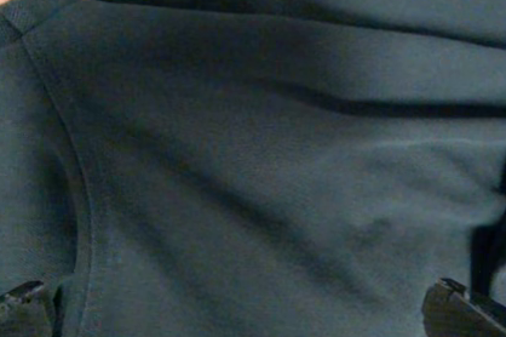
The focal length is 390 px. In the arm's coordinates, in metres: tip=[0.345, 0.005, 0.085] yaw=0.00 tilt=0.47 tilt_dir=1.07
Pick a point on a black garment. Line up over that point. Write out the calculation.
Black garment: at (235, 169)
Spot straight below the gripper: (189, 222)
Gap right in the picture ≈ 0.022 m
Gap up in the picture ≈ 0.025 m
Picture right, in the arm's axes = (cos(yaw), sin(yaw)) = (cos(0.00), sin(0.00)) = (1.000, 0.000)
Picture up, in the arm's axes = (-sin(yaw), cos(yaw)) = (0.000, 1.000)
Move = gap right × picture right + gap up × picture up = 0.022 × (1.000, 0.000) + 0.025 × (0.000, 1.000) = (0.022, 0.025) m
New position = tip + move = (0.345, 0.005) + (0.022, 0.025) = (0.367, 0.030) m
Distance to move = √(0.022² + 0.025²) = 0.033 m
Already lined up (within 0.02 m)? 0.033 ≥ 0.02, so no
